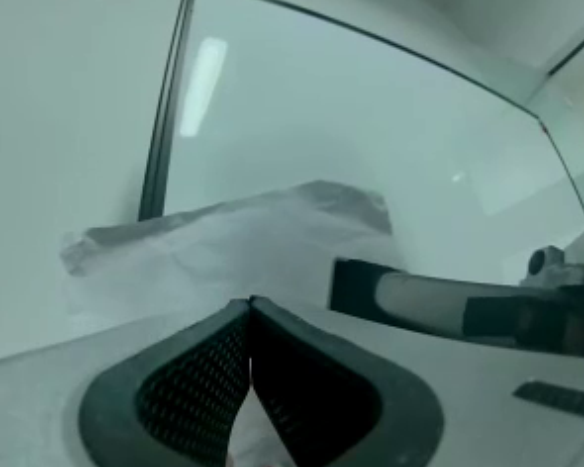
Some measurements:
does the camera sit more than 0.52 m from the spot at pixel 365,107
nope
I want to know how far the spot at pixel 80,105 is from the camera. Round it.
0.53 m
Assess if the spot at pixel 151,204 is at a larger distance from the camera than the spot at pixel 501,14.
nope
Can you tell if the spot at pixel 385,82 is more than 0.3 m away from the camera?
yep
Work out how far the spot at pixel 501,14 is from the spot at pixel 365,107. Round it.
2.42 m
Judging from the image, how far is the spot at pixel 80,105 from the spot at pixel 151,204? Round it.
0.54 m
